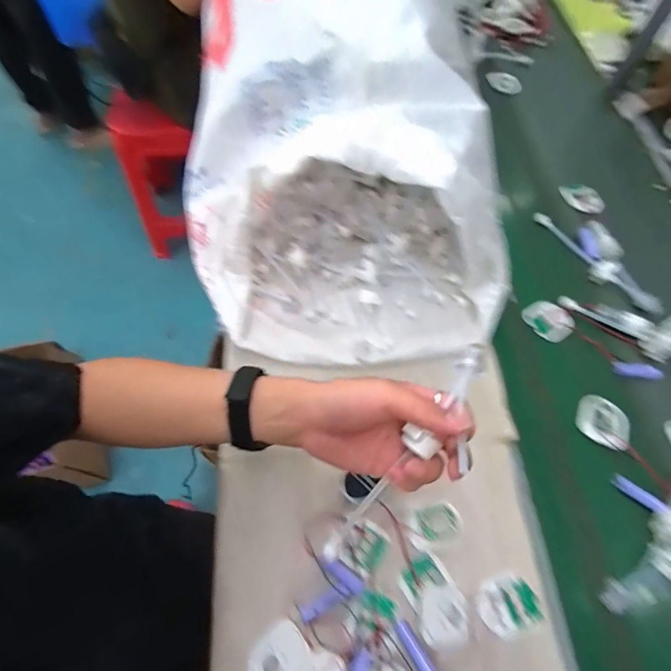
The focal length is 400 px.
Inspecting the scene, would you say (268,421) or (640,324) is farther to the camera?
(640,324)

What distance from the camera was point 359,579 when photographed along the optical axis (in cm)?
40.6

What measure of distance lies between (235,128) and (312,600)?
55.6 centimetres

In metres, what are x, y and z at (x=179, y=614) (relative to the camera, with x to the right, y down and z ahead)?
(-0.169, 0.302, 0.435)

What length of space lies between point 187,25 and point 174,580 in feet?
3.543

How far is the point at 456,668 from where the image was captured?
378 mm

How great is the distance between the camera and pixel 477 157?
465mm

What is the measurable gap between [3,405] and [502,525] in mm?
477

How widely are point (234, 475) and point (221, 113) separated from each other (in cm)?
45.4

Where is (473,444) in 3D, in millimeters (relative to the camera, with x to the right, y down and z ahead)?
(167, 131, 486)

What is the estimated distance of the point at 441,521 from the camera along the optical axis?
0.439m

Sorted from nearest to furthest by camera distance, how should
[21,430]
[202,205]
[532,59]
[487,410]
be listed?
[21,430] < [487,410] < [202,205] < [532,59]

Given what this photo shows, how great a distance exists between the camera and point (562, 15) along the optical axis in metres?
1.022

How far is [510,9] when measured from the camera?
0.975 m

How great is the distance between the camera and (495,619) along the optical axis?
0.392 metres

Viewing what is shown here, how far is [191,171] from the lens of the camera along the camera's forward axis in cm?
54.9

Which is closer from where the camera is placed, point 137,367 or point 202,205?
point 137,367

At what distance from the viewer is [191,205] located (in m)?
0.548

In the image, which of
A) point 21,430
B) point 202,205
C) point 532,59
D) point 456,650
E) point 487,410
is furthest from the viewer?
point 532,59

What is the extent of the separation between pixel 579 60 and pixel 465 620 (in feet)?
3.701

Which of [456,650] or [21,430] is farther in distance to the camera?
[456,650]

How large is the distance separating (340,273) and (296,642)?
1.390ft

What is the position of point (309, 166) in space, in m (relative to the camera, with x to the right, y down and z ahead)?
(-0.035, -0.233, 0.553)
